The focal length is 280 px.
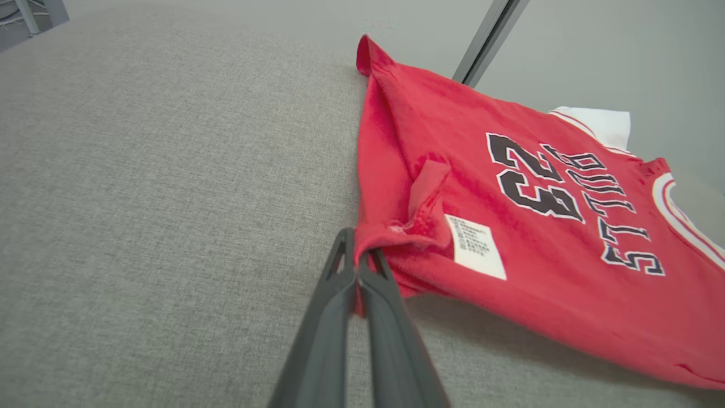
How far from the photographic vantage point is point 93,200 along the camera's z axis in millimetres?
144

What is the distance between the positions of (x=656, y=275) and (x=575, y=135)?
0.186m

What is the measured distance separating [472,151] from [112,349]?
0.275 meters

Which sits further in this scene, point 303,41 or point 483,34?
point 483,34

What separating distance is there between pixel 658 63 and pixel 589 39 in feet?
0.627

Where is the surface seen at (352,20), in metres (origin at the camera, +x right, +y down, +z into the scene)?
(-0.029, -0.441, 0.614)

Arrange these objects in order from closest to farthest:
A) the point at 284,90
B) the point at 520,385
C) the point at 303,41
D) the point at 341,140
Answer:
the point at 520,385, the point at 341,140, the point at 284,90, the point at 303,41

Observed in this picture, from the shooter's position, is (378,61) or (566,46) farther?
(566,46)

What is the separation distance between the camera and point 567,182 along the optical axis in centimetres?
26.9

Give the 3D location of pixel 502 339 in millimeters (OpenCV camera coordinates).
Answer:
(82, 75, 163)

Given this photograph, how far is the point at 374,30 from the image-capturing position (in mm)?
623

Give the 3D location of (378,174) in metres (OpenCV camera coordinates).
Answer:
(0.010, -0.029, 0.196)

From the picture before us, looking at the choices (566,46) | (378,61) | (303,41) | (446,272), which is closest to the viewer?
(446,272)

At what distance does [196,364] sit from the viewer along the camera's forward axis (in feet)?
0.385

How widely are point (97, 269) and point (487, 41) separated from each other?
78.9 cm

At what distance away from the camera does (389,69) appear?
288mm

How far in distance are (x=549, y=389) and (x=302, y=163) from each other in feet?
0.688

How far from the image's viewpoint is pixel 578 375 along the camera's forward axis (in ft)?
0.541

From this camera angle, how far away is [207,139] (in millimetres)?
187

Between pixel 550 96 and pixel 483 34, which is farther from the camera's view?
pixel 550 96

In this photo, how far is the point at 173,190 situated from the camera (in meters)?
0.159

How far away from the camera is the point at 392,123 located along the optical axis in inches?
9.54

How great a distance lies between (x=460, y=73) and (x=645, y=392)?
2.307 ft
